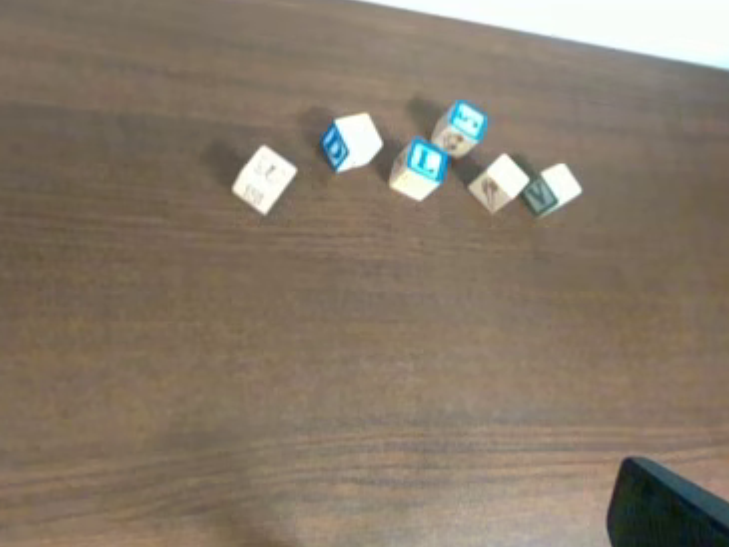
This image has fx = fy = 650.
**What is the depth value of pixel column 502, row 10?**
63.2 cm.

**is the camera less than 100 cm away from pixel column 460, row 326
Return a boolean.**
True

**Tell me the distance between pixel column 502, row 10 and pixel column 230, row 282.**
39.1 cm.

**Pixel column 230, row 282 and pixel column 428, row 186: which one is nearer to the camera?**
Pixel column 230, row 282.

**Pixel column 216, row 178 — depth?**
46.2 cm.

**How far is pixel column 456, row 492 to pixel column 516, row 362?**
11.5 cm.

